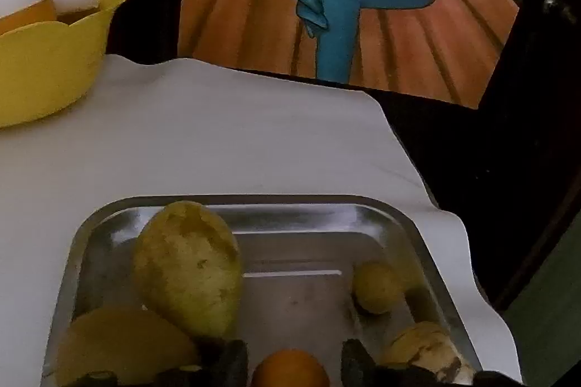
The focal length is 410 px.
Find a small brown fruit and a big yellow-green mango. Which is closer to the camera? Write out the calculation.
Small brown fruit: at (376, 287), depth ≈ 20.6 cm
Big yellow-green mango: at (189, 276), depth ≈ 16.5 cm
Comparison: 16.5 < 20.6
Answer: big yellow-green mango
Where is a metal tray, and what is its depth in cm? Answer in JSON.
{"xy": [420, 250], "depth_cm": 23.7}
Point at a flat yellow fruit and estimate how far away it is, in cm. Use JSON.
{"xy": [122, 348], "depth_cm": 13.5}
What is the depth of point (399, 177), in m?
0.34
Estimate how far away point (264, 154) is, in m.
0.32
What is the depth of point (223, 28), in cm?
60.3
